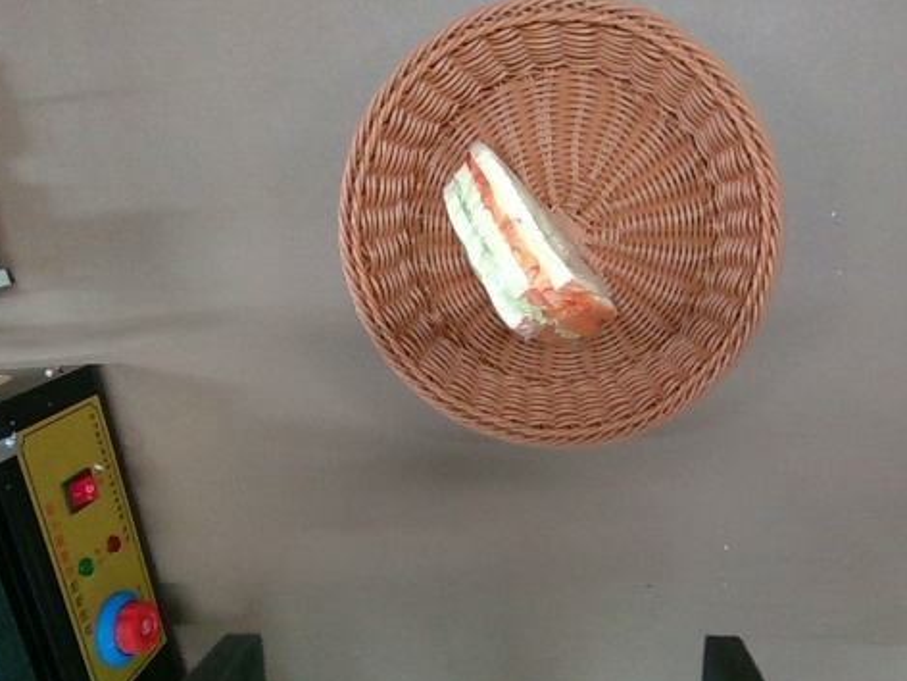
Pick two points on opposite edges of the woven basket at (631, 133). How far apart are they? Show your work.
Real size ~ 29.0 cm
Edges: (341, 220), (781, 220)
Apparent size = 781 - 341 = 440 px
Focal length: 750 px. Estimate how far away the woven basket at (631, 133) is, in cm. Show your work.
Distance from the camera = focal length * real size / apparent size = 750 * 29.0 / 440 = 49.4 cm
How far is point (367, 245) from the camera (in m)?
0.510
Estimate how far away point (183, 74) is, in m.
0.525
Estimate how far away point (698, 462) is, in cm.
60.0
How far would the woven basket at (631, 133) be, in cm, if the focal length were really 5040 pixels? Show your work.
Distance from the camera = focal length * real size / apparent size = 5040 * 29.0 / 440 = 332.2 cm
